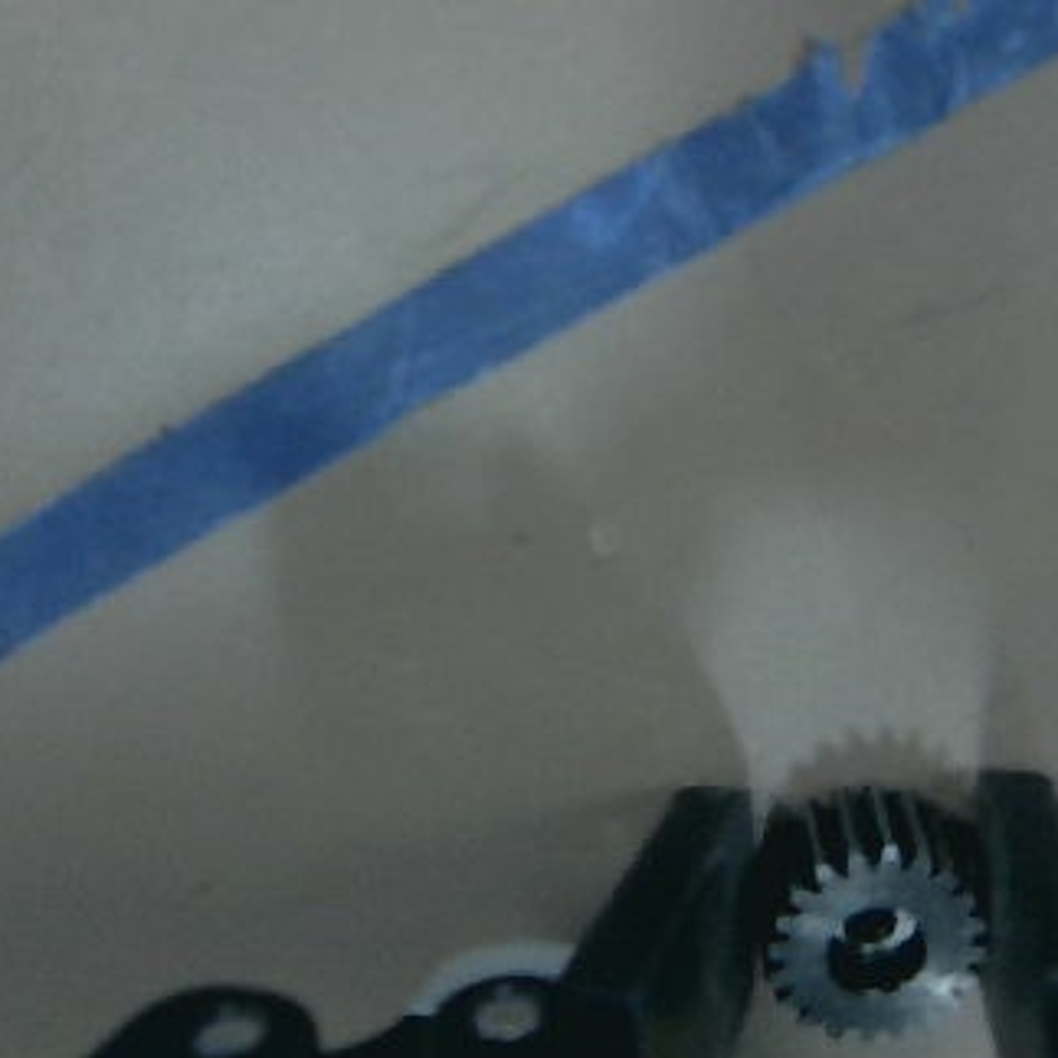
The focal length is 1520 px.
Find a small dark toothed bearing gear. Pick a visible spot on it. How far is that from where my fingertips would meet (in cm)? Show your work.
Where the fingertips would meet: pixel (843, 865), depth ≈ 16.0 cm
Small dark toothed bearing gear: pixel (872, 935), depth ≈ 14.7 cm
Ahead = object depth - fingertip depth = 14.7 - 16.0 = -1.3 cm
Right of the fingertips ≈ 0.2 cm
Down from the fingertips ≈ 0.2 cm
Total distance = √(ahead² + right² + down²) = √((-1.3)² + 0.2² + 0.2²) = 1.3 cm
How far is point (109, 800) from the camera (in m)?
0.144
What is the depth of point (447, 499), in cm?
13.9
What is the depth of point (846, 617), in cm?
14.6
